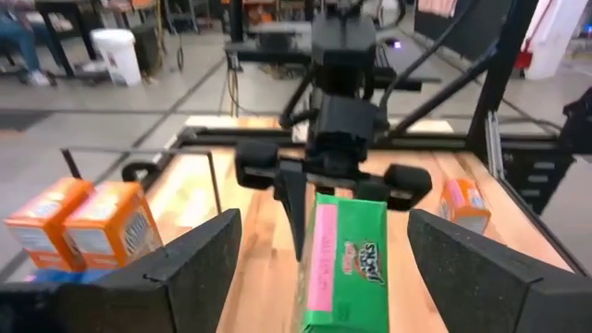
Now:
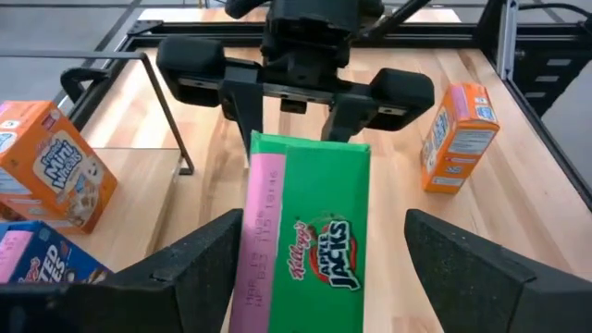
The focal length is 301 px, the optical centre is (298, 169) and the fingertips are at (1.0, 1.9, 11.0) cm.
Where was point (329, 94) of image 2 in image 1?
[353, 182]
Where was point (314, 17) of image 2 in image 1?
[345, 130]
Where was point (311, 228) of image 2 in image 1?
[354, 245]
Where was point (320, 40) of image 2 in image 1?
[347, 145]
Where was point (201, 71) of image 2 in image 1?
[264, 164]
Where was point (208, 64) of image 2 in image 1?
[270, 159]
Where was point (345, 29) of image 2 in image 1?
[364, 138]
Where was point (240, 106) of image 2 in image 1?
[290, 188]
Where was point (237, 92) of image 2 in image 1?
[288, 179]
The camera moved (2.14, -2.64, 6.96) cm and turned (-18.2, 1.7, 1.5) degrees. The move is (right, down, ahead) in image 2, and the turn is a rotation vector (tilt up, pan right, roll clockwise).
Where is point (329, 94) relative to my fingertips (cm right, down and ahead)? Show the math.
Match in image 1: (353, 182)
Lens distortion: small, but the shift is too small to rely on once the turn is undone
Depth by eye ≈ 21.6 cm
Right of the camera = (x - centre x) * depth / focal length = (329 - 298) * 21.6 / 301 = 2.2 cm
Down from the camera = (y - centre y) * depth / focal length = (94 - 169) * 21.6 / 301 = -5.4 cm
From the fingertips = (right, down, depth) - fingertips = (2.2, -5.4, 21.6) - (1.0, 1.9, 11.0) = (1.2, -7.3, 10.6) cm
Would closing now pinch that exact spot? no
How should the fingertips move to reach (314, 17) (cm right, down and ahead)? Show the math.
Match in image 1: (345, 130)
Lens distortion: small
With the camera's turn undone = (345, 130) rotated by (18.2, -1.7, -1.5) degrees = (338, 24)
Shift in x = 338 - 314 = 24 px
Pixels from centre = 338 - 298 = 40 px
Depth = (focal length * move right - pixels from centre * move ahead) / shift = (301 * 2.14 - 40 * 6.96) / 24 = (644.14 - 278.4) / 24 = 365.74 / 24 = 15.2 cm
Right of the camera = (x - centre x) * depth / focal length = (314 - 298) * 15.2 / 301 = 0.8 cm
Down from the camera = (y - centre y) * depth / focal length = (17 - 169) * 15.2 / 301 = -7.7 cm
From the fingertips = (right, down, depth) - fingertips = (0.8, -7.7, 15.2) - (1.0, 1.9, 11.0) = (-0.2, -9.6, 4.2) cm
Would closing now pinch that exact spot? no
